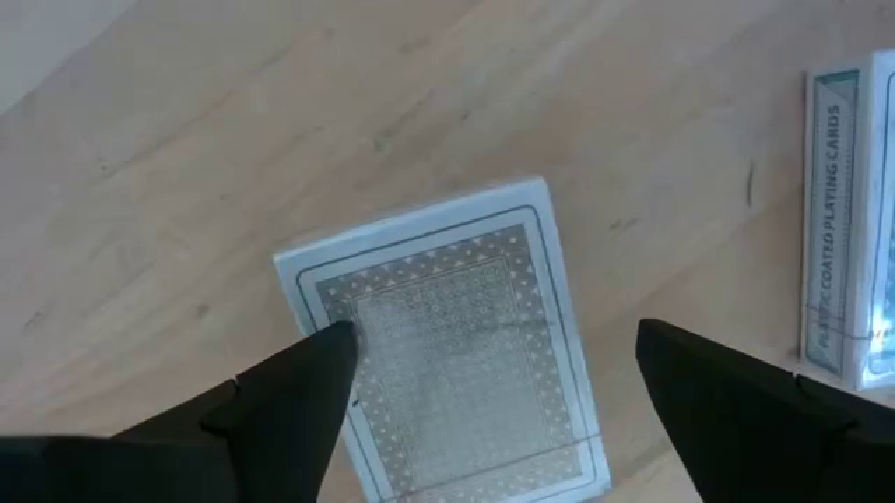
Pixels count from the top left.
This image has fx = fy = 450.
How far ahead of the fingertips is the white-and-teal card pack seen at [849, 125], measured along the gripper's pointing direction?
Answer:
Estimated 0.017 m.
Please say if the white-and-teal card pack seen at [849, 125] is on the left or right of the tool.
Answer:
Should be right.
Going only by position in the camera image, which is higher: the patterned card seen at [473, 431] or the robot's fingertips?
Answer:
In the camera image, the robot's fingertips appear higher than the patterned card seen at [473, 431].
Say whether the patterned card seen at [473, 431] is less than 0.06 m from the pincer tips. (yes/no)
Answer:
yes
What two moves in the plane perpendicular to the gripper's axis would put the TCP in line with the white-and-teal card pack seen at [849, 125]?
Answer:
You'd move 0.087 m to the right and 0.048 m up.
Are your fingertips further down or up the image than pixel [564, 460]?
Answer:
In the image, the fingertips appear further up.
